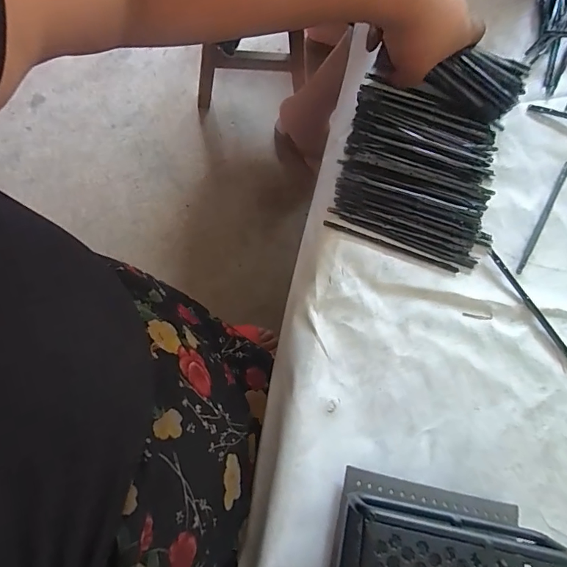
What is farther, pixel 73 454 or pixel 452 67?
pixel 452 67

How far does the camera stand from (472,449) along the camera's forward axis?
36.6 cm

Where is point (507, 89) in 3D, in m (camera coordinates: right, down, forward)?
(0.212, -0.184, 0.398)

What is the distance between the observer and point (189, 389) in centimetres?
33.9

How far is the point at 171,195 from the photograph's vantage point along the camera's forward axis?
0.933 meters

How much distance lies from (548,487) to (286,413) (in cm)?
22.8

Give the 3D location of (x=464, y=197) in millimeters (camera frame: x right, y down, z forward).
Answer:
(169, -81, 393)

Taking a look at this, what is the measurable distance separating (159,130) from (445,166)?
77.2cm

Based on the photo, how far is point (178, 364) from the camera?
0.343 metres

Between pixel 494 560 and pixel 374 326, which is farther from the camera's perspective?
pixel 374 326

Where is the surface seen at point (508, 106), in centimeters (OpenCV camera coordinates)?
(21.7, -17.1, 40.5)

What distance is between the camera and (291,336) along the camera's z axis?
0.395 meters

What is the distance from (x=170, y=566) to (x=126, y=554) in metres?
0.051

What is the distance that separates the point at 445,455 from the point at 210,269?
2.105 ft

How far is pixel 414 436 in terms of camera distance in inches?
14.63

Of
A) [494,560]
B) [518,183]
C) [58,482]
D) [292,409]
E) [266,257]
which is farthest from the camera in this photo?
[266,257]

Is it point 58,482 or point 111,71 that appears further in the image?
point 111,71

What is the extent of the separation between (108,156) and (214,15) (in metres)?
0.755

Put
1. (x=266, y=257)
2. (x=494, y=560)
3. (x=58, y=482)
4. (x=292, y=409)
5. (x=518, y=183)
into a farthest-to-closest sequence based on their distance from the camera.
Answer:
1. (x=266, y=257)
2. (x=518, y=183)
3. (x=292, y=409)
4. (x=494, y=560)
5. (x=58, y=482)

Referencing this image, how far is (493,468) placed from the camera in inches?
14.28

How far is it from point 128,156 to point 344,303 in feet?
2.492

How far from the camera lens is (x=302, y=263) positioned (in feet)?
1.359

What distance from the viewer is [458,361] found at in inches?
15.24
